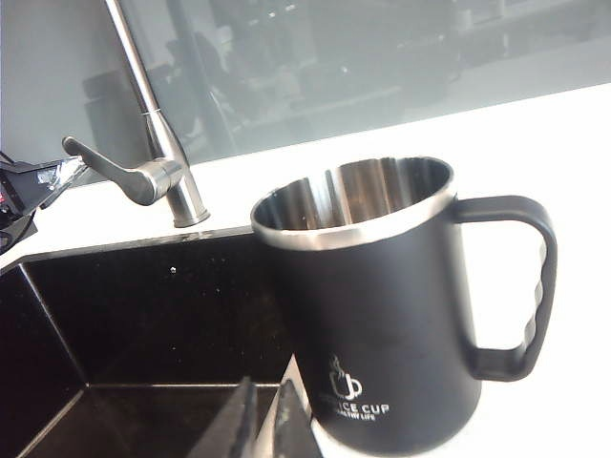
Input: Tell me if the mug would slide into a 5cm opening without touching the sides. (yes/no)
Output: no
